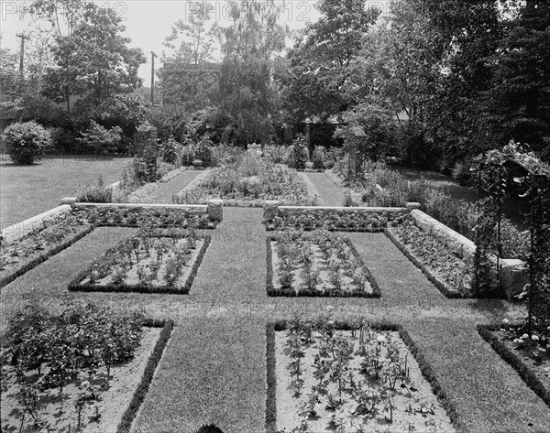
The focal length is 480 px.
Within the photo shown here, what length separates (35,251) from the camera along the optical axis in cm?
811

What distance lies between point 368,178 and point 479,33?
5.38 meters

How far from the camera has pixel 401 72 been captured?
16750mm

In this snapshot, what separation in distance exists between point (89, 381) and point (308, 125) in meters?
24.6

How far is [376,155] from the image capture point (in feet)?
65.9

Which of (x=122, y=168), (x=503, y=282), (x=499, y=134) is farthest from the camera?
(x=122, y=168)

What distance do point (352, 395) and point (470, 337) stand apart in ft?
6.64

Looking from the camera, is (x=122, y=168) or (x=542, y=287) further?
(x=122, y=168)

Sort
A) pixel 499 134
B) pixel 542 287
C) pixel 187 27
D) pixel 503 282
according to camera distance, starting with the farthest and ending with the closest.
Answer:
pixel 187 27, pixel 499 134, pixel 503 282, pixel 542 287

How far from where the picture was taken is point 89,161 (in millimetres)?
21969

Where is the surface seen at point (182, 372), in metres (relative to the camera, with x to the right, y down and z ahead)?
(-0.89, 1.50, 4.61)

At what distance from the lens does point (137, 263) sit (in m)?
7.75

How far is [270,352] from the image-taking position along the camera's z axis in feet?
16.2

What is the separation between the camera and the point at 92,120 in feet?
80.7

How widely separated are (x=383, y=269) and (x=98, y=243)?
521 centimetres

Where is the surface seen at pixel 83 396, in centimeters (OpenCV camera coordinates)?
(-157, 149, 394)

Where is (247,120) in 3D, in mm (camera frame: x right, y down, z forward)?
(-1524, -5245, 26078)

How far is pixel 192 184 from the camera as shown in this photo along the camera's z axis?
50.4 feet

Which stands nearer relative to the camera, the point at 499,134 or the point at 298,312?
the point at 298,312

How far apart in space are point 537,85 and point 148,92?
52314 mm

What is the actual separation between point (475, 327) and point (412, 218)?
5.10m

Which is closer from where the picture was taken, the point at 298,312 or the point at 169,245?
the point at 298,312

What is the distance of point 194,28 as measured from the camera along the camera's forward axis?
40.6 metres
